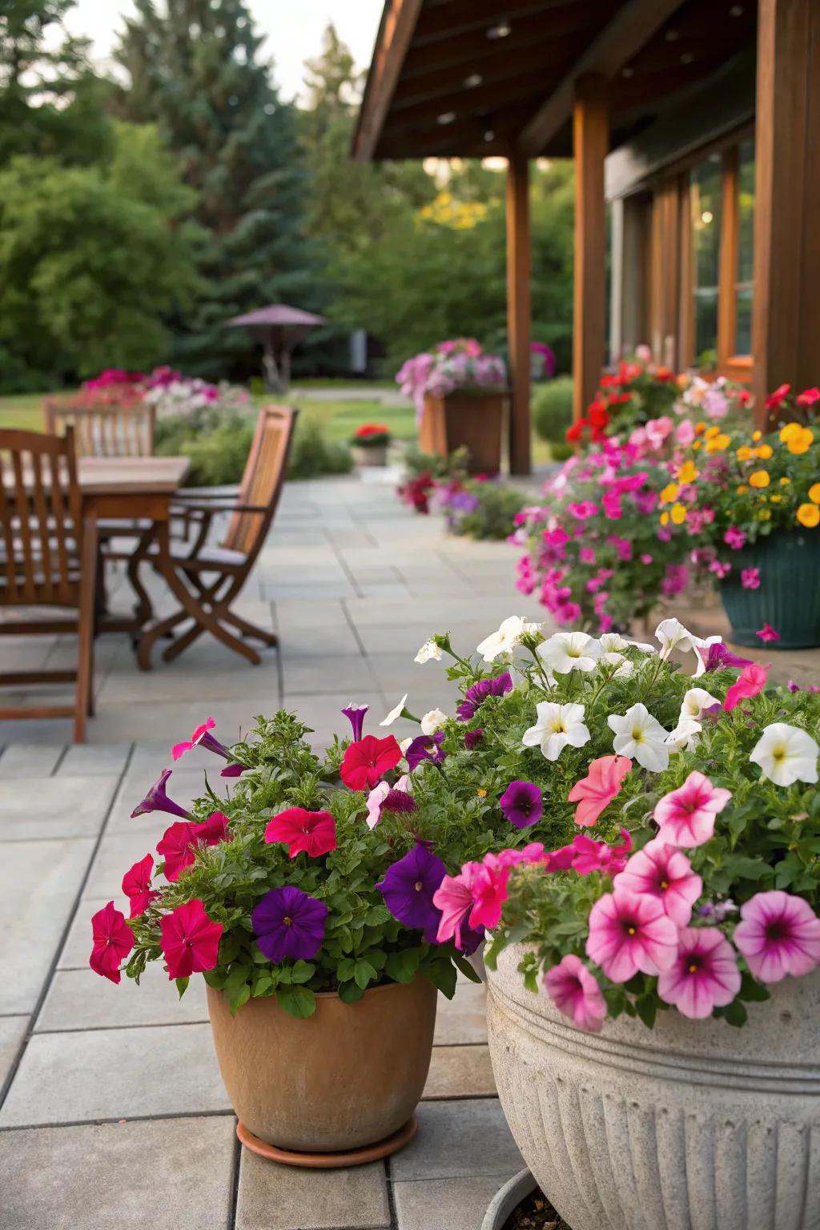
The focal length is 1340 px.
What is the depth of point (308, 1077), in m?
1.97
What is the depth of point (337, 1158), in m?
2.04
